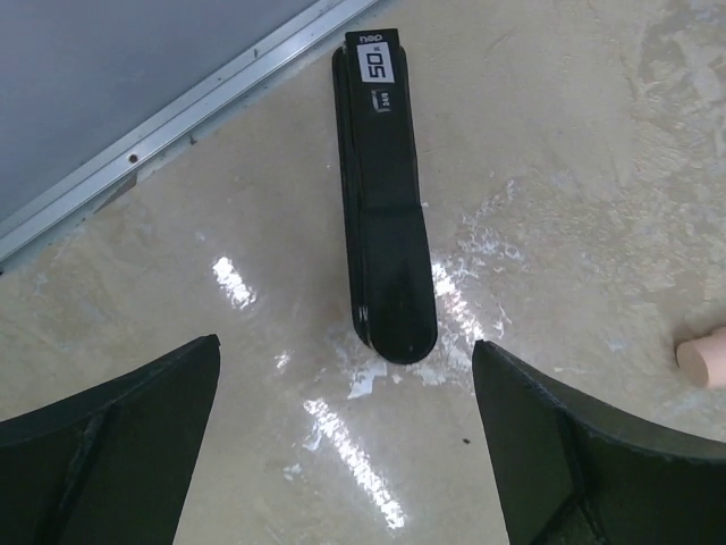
**Question:** If you measured from the camera, how much farther would the spot at (179, 168) be than the spot at (144, 32), in inches?
**Answer:** 1.9in

**Question:** Estimate how far the spot at (678, 256) lies from the spot at (179, 168) in the physical scene. I need it in inches.
**Answer:** 10.9in

**Question:** Tell me the distance from the camera to the spot at (678, 256). I need it in inches.
**Answer:** 9.6in

**Question:** I'm trying to figure out if the spot at (550, 489) or the spot at (554, 30) is closer to the camera. Which?
**Answer:** the spot at (550, 489)

**Question:** How far is the spot at (682, 242) away from the spot at (144, 32), in inches?
**Answer:** 11.3in

**Question:** Checking: how far is the spot at (554, 30) from the spot at (550, 489), in inches?
**Answer:** 9.2in

**Question:** How far off is the spot at (682, 242) from whoever took this picture, in inches?
**Answer:** 9.6in

**Question:** please estimate depth for the spot at (490, 228)
I need it in inches.
**Answer:** 9.4in

